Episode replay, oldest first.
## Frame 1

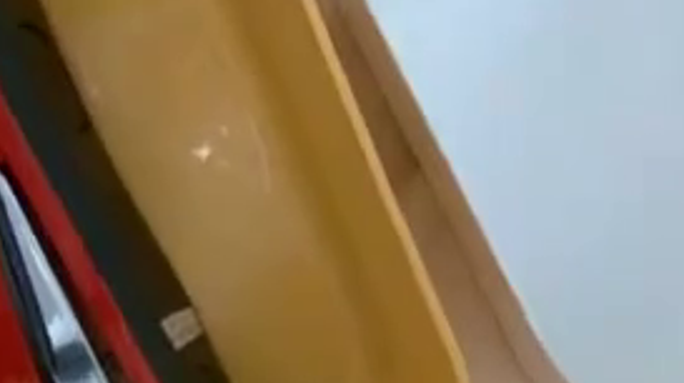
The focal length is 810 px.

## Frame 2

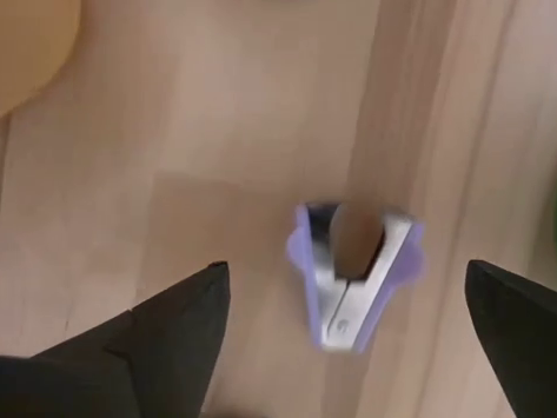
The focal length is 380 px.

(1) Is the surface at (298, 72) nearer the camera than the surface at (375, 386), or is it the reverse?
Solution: the surface at (298, 72)
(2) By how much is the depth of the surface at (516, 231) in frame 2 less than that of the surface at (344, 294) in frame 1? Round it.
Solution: 4 in
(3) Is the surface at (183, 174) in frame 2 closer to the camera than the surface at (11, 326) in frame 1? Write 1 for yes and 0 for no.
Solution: 1
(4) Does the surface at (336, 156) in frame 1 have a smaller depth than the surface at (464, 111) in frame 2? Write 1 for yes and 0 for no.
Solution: 0
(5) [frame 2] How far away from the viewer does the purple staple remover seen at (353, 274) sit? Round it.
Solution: 6 in
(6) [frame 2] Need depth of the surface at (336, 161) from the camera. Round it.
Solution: 6 in
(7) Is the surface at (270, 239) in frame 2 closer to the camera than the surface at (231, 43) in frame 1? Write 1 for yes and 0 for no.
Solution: 1
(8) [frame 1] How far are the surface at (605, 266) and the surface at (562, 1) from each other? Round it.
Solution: 4 in
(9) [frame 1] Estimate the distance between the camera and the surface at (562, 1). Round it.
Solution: 11 in
